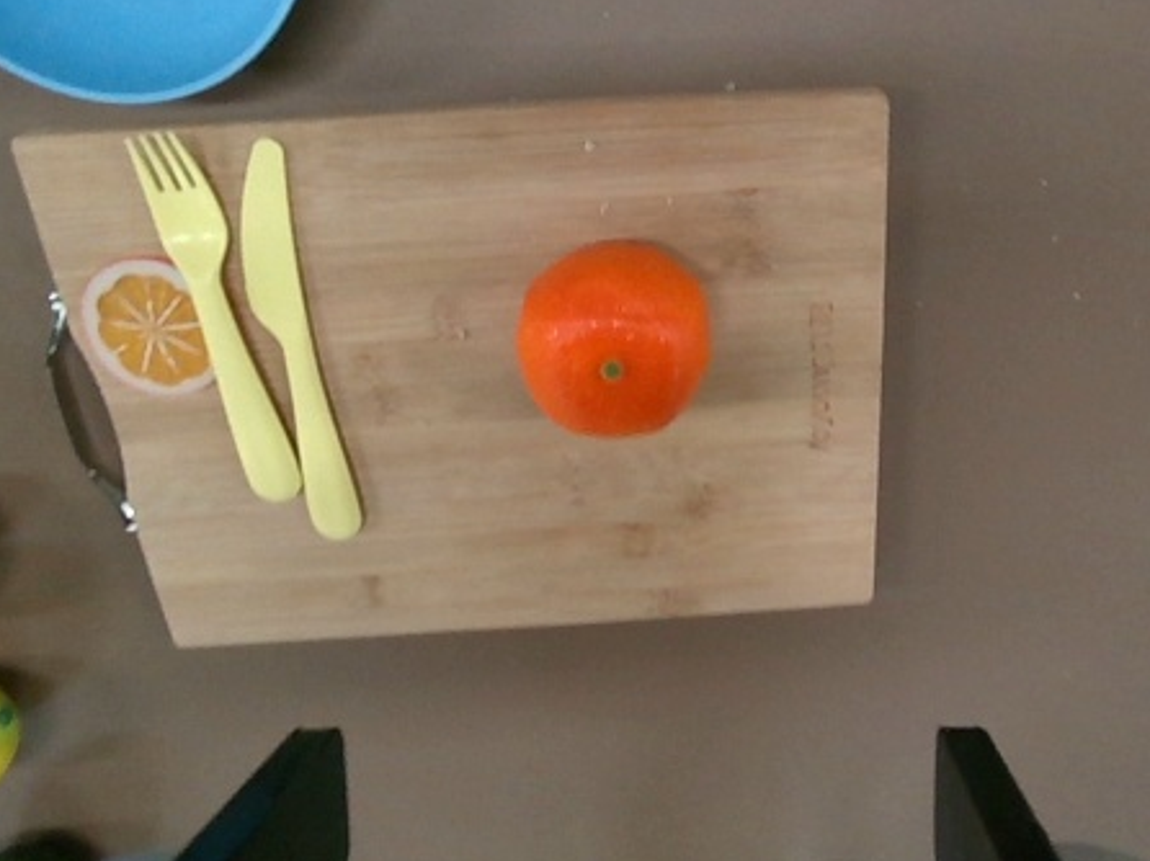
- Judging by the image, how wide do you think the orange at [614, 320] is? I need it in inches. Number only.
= 2.7
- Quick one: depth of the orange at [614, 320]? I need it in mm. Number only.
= 353
